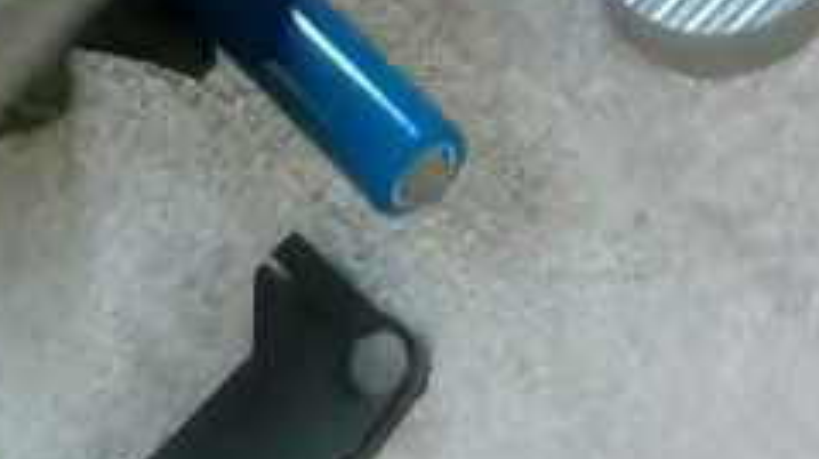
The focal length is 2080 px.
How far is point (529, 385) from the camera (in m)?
0.41
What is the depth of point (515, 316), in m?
0.41
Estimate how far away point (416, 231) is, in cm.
42.3
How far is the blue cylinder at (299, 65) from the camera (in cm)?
31.4
